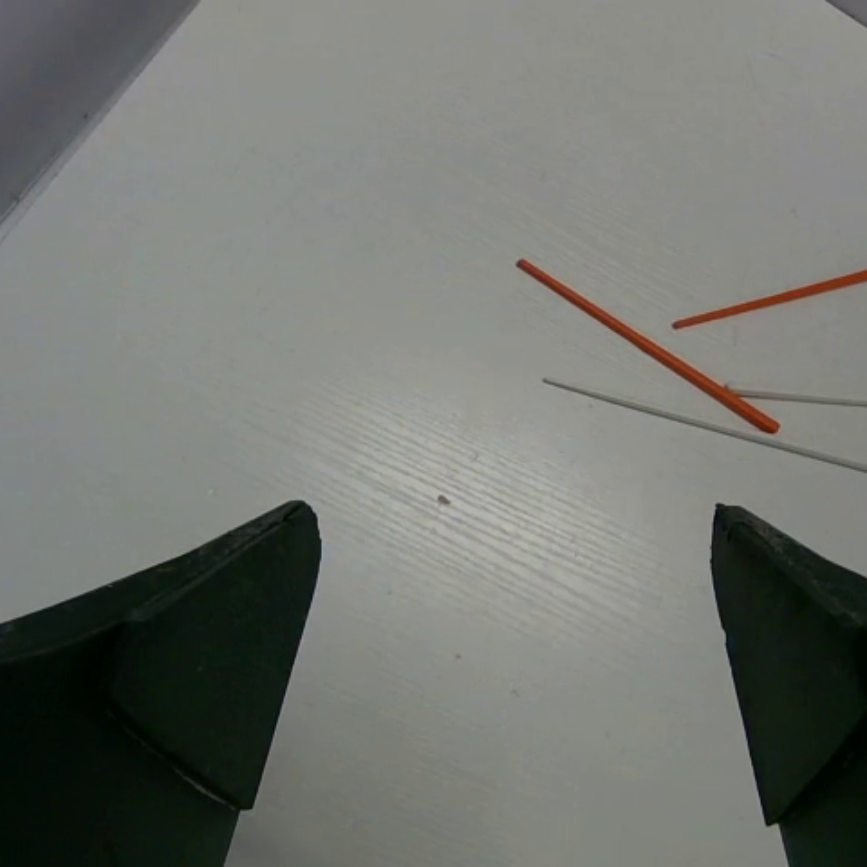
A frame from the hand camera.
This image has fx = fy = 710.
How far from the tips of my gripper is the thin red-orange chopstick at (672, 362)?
11.8 in
